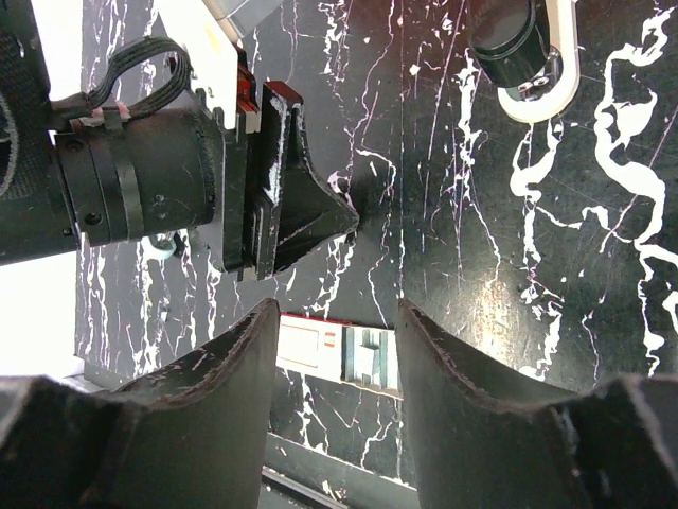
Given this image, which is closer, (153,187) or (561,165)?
(153,187)

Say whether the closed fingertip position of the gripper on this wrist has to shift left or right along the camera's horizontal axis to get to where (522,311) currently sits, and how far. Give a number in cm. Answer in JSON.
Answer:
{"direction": "right", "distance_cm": 9.4}

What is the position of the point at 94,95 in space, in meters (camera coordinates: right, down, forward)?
(-0.096, -0.063, 0.158)

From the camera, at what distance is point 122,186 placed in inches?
6.51

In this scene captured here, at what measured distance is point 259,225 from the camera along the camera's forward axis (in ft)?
0.667

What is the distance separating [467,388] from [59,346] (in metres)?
0.766

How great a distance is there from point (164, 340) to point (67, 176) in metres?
0.333

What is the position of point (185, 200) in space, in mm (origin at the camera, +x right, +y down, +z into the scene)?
(-70, -26, 183)

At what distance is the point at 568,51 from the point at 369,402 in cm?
22.7

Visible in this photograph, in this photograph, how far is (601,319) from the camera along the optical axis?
189mm

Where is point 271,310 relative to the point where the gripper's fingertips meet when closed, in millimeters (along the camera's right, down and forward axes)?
(-21, -3, -17)

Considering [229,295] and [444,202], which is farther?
[229,295]

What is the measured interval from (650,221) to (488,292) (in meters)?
0.079

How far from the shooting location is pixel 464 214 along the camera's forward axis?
233 mm

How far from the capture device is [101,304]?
0.569 m

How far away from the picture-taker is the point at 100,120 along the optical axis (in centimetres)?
16.3

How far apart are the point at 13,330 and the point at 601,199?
76.0 cm

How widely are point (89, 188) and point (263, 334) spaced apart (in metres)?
0.101

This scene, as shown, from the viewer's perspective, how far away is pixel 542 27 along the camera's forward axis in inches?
6.53

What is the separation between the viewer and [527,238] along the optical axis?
0.211 m

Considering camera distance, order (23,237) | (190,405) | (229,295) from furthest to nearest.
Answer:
(229,295) > (23,237) > (190,405)

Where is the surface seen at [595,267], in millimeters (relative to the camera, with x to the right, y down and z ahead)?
(117, 4, 191)

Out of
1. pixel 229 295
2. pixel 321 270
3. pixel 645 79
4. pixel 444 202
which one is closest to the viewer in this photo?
pixel 645 79

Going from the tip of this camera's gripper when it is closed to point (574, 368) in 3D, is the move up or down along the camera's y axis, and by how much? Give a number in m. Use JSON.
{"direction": "down", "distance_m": 0.033}

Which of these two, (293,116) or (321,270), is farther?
(321,270)

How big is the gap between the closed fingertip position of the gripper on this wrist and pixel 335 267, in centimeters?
14.6

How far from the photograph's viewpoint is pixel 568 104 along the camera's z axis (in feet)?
0.655
